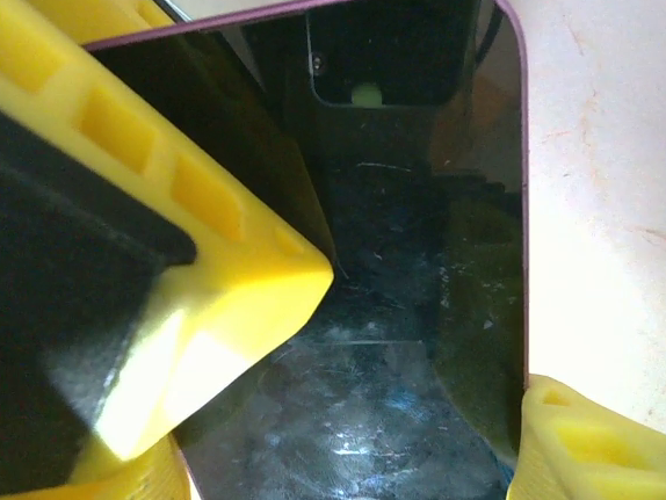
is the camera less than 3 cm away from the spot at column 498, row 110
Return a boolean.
False
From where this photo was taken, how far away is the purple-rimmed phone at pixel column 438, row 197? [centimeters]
Approx. 7.0 cm.
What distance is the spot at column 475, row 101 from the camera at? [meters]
Approx. 0.063 m.
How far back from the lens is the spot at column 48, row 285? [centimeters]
Approx. 3.6 cm.
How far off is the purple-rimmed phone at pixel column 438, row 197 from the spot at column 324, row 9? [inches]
Approx. 1.2 in.
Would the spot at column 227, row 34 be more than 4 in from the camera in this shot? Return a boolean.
False
